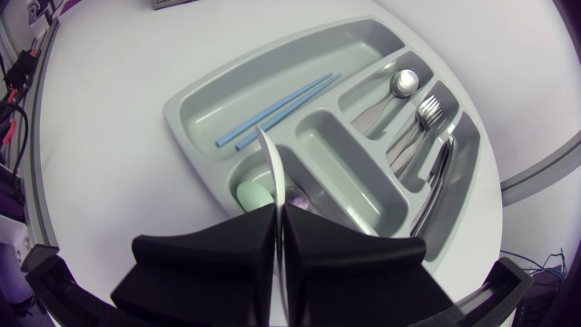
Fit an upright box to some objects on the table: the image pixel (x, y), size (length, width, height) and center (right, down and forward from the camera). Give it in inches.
- gray cutlery tray: [348, 181]; [15.3, 11.7, 2.1]; [4.7, -1.6, 8.5] in

